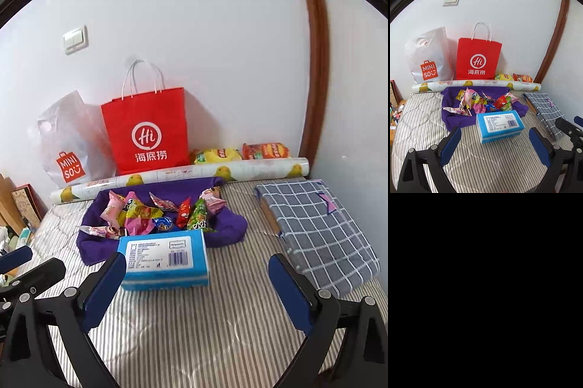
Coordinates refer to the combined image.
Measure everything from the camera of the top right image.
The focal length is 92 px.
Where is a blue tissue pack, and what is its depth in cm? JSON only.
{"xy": [500, 126], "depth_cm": 28.6}
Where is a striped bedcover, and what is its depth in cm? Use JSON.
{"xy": [422, 133], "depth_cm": 24.1}
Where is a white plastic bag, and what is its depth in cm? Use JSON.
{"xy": [428, 59], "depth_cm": 30.9}
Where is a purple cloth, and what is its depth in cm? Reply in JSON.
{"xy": [455, 119], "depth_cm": 29.2}
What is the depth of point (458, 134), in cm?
10.3
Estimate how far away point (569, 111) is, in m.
0.52
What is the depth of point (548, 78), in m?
0.70
